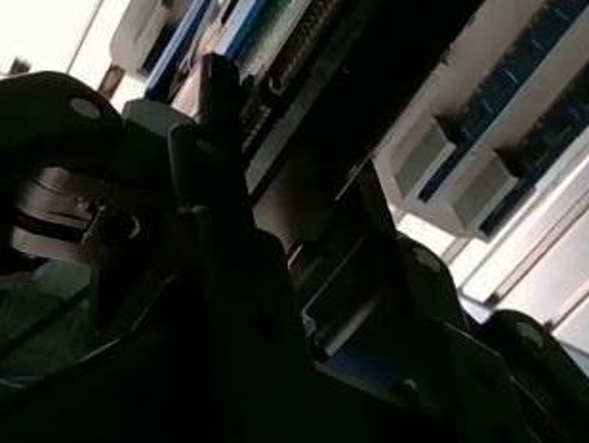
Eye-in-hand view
Pick the farther one: point (x=98, y=188) or point (x=548, y=281). Answer: point (x=548, y=281)
What depth does the camera see point (x=233, y=413) at? In cm, please. Roughly is fine. Answer: 7 centimeters
Am I right that point (x=313, y=275) is closer to the camera than point (x=445, y=398), or not? Reply YES or NO. Answer: NO
Depth of point (x=73, y=84) from the viewer? In cm, please. Roughly is fine. Answer: 11 centimeters
